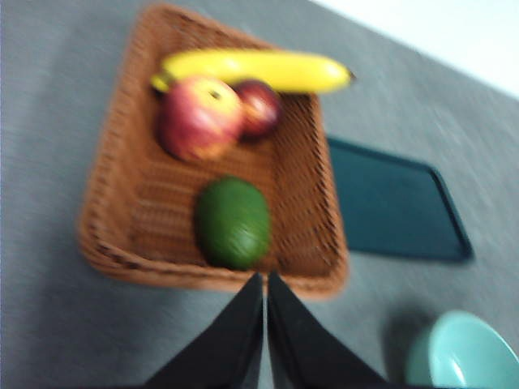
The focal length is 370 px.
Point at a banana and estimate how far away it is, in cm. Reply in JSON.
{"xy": [290, 72], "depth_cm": 37.5}
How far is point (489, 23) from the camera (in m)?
0.772
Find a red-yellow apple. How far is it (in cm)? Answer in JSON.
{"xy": [200, 125], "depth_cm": 29.3}
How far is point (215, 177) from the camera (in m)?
0.351
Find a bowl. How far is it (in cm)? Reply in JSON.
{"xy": [460, 352], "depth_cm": 35.5}
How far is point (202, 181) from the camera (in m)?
0.341
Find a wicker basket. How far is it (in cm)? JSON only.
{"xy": [135, 224], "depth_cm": 28.9}
